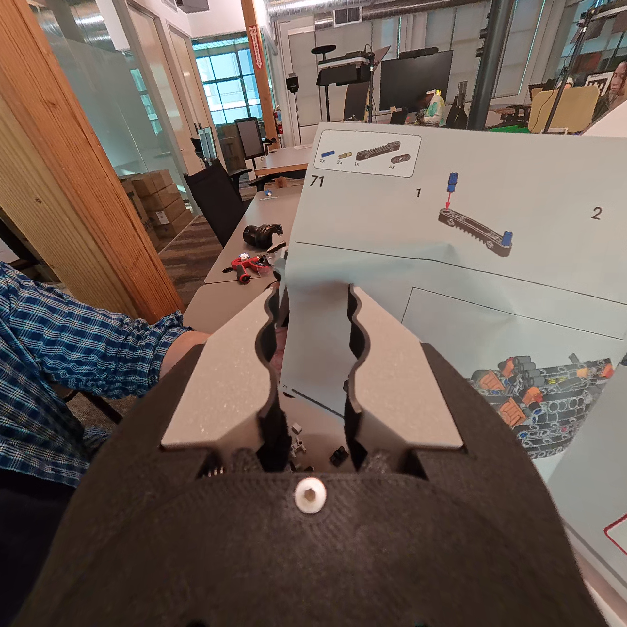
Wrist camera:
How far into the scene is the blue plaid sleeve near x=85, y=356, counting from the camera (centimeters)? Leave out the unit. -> 36.0
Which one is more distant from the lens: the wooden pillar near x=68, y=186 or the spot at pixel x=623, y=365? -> wooden pillar near x=68, y=186
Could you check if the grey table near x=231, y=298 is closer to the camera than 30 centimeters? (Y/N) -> N
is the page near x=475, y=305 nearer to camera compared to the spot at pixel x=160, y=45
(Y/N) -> Y
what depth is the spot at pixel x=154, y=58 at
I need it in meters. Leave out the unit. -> 3.558
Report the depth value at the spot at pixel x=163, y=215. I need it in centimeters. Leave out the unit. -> 341.5
